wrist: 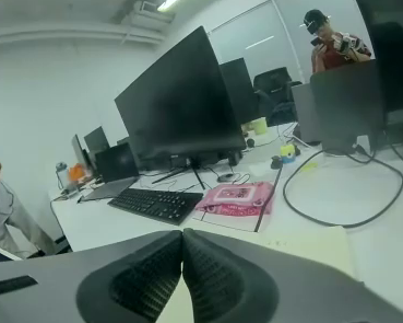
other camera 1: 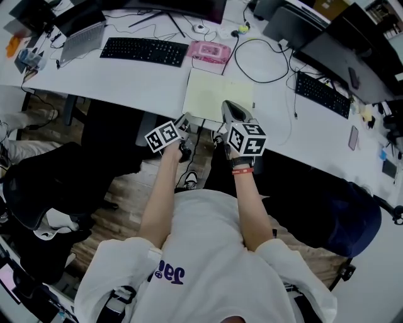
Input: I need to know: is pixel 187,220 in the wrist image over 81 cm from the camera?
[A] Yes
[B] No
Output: B
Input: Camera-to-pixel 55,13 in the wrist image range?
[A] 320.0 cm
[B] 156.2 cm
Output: B
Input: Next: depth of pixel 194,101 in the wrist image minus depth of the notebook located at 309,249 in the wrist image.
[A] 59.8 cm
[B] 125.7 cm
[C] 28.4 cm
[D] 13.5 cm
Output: C
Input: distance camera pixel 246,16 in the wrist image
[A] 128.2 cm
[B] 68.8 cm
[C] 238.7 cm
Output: C
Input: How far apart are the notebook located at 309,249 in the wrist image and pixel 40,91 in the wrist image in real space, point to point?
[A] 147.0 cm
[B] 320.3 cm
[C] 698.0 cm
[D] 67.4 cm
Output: B
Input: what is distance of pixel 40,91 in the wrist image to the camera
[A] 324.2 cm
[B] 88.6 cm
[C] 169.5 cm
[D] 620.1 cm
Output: C
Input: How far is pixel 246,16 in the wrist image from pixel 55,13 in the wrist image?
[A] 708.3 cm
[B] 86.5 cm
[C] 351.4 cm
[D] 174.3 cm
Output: C
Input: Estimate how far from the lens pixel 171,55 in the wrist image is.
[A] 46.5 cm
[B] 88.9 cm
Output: A
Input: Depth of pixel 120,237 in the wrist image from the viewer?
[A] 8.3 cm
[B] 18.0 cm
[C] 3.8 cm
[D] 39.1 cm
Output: D
